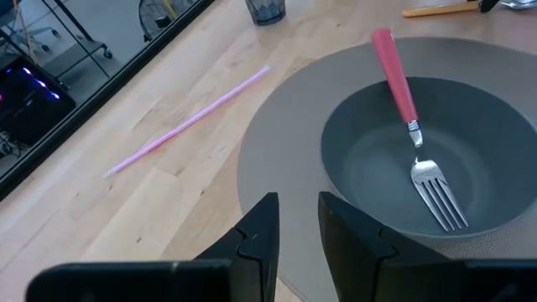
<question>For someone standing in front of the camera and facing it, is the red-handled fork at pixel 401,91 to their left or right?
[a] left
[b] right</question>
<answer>[a] left</answer>
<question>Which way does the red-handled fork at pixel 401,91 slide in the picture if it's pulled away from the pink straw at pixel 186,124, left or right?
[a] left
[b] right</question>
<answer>[b] right</answer>
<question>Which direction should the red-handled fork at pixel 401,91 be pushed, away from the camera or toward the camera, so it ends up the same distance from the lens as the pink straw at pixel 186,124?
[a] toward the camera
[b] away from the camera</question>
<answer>[b] away from the camera</answer>
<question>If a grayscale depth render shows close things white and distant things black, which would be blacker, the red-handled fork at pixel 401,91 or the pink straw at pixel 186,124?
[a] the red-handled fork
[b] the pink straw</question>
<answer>[b] the pink straw</answer>
